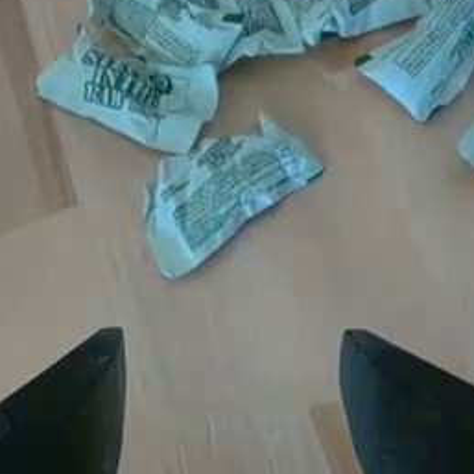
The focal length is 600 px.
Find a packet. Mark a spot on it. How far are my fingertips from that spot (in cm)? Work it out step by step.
Where the fingertips would meet: at (236, 358), depth ≈ 11.0 cm
Packet: at (218, 183), depth ≈ 17.0 cm
Forward = object depth - fingertip depth = 17.0 - 11.0 = 6.0 cm
Right of the fingertips ≈ 0.1 cm
Down from the fingertips ≈ -3.9 cm
Total distance = √(forward² + right² + down²) = √(6.0² + 0.1² + (-3.9)²) = 7.2 cm
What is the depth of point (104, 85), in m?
0.18
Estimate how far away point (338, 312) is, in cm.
16.3
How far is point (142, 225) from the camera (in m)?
0.18
